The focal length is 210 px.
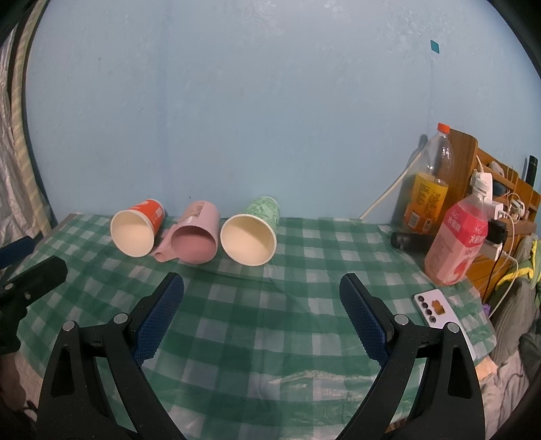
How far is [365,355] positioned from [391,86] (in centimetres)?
46.4

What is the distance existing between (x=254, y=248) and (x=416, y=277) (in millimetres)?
305

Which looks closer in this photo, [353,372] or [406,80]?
[353,372]

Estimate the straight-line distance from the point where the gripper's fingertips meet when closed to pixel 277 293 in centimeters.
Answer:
16.6

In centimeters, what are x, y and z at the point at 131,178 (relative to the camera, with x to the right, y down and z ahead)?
(-29.8, -9.4, 39.7)

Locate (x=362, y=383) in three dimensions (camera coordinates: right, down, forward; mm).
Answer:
(110, 180, 159)

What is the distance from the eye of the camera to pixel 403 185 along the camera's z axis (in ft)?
1.332

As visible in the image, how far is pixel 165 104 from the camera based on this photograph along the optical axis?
32.3 cm

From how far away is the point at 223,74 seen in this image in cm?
30.3

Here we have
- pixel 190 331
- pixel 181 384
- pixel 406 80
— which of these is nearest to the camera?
pixel 181 384

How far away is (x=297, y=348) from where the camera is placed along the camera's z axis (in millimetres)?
208

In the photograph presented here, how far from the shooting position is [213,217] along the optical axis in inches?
13.45

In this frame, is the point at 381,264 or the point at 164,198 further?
the point at 164,198

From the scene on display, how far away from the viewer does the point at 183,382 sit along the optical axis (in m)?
0.160

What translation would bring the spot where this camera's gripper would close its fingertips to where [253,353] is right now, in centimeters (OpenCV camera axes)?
(-1.3, 11.3, 7.1)

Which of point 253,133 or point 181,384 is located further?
point 253,133

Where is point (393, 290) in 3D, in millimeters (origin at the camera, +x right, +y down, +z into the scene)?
(211, 113, 278)

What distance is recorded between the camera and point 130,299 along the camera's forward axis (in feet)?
0.792

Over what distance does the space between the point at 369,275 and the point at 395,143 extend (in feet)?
0.923

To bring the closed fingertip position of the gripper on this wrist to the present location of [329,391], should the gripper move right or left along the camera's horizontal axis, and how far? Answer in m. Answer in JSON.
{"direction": "right", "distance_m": 0.069}

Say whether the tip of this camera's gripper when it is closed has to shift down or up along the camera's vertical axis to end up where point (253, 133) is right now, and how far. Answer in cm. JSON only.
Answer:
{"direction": "up", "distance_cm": 19.5}

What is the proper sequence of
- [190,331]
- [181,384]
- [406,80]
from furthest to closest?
[406,80], [190,331], [181,384]

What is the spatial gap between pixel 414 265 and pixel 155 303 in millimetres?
424

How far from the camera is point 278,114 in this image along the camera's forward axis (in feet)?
1.127

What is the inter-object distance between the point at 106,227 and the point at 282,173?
0.416m

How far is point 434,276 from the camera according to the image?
27.4 cm

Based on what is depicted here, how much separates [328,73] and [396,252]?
1.211ft
